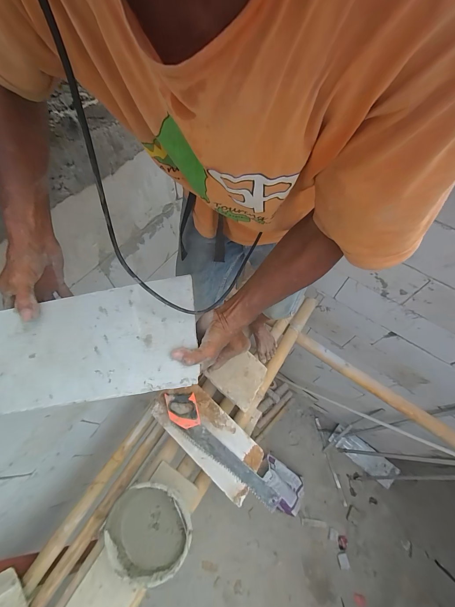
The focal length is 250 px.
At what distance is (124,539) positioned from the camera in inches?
32.62

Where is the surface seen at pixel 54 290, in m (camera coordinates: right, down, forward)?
(-0.286, -0.021, 0.420)

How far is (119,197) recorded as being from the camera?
0.63 metres

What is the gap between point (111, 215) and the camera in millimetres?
647

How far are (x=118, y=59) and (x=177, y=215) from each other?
0.69 m

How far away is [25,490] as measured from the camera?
1003mm

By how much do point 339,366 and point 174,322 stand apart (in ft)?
3.61

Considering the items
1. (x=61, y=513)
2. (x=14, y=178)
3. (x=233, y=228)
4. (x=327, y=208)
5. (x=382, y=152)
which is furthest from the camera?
(x=61, y=513)

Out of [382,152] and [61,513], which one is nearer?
[382,152]

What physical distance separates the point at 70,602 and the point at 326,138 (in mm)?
1455

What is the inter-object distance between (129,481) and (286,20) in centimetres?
136.4

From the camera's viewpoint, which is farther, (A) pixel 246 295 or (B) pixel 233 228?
(B) pixel 233 228

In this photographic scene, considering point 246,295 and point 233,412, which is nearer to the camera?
point 246,295

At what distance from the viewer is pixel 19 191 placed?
34.6cm

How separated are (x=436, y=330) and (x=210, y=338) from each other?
1.21 meters

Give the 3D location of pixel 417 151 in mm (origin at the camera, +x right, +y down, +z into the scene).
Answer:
(138, -110, 184)

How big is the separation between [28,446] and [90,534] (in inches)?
17.78

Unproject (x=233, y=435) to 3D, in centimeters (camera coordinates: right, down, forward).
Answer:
(2.2, 52.2, 100.9)

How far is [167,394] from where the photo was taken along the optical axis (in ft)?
3.33

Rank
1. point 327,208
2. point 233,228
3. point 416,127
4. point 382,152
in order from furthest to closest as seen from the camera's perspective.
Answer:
point 233,228 > point 327,208 > point 382,152 > point 416,127

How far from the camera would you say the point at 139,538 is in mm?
840

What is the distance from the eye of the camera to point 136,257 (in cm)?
80.8

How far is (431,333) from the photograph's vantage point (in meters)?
1.17
